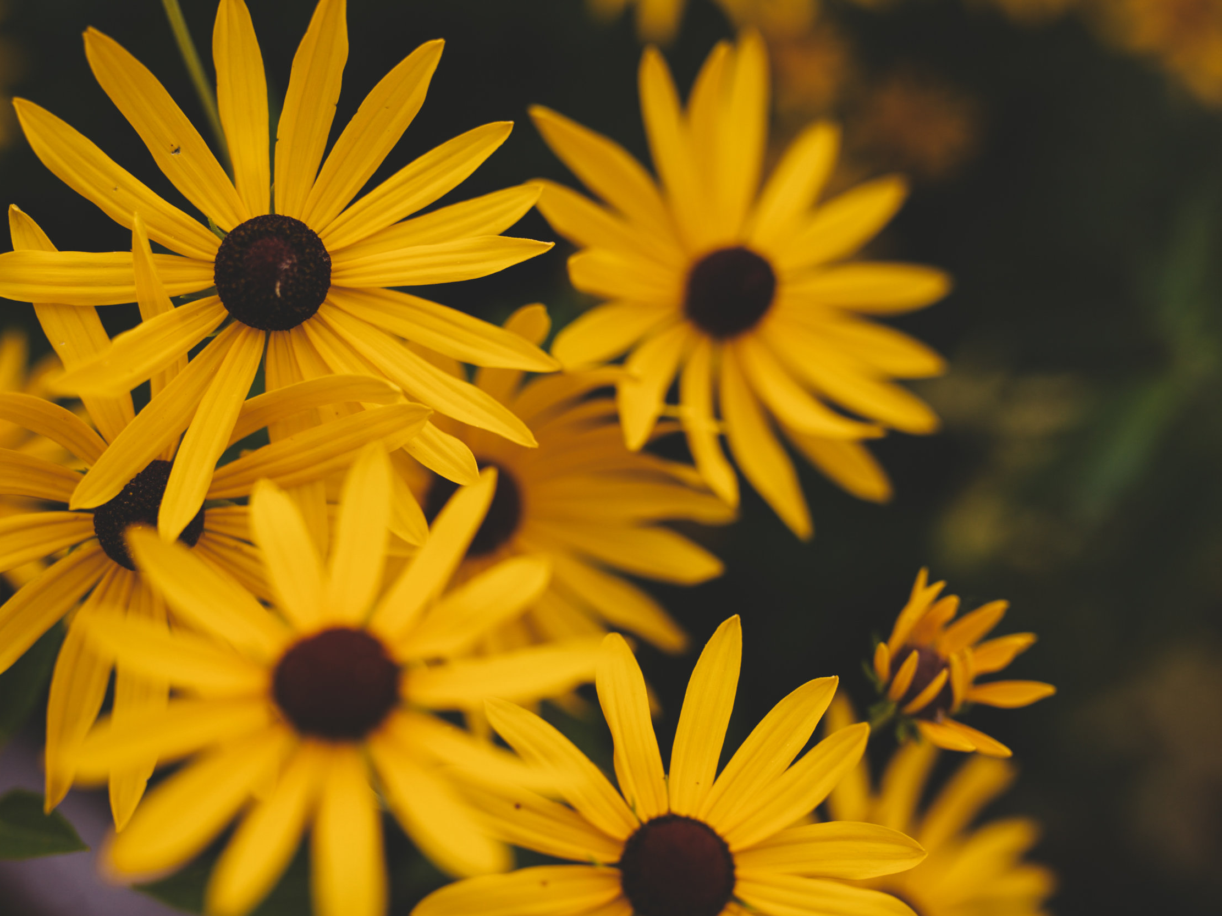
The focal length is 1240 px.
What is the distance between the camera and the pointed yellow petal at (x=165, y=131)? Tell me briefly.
163 millimetres from the camera.
